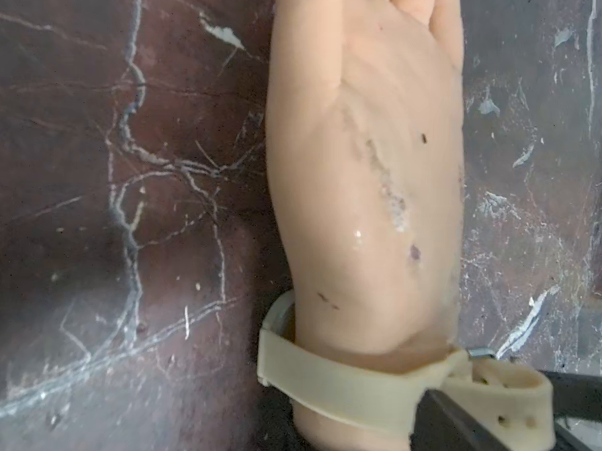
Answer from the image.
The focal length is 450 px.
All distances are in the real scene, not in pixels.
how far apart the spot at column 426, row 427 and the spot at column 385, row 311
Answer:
0.033 m
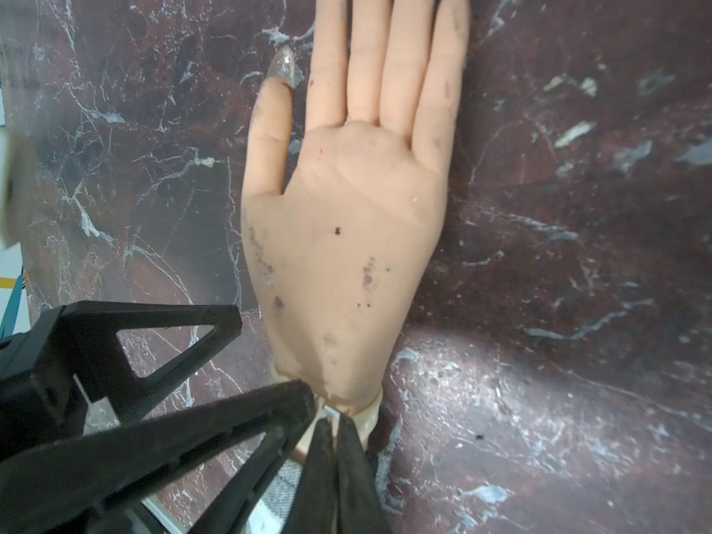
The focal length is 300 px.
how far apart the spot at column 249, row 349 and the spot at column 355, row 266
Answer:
0.124 m
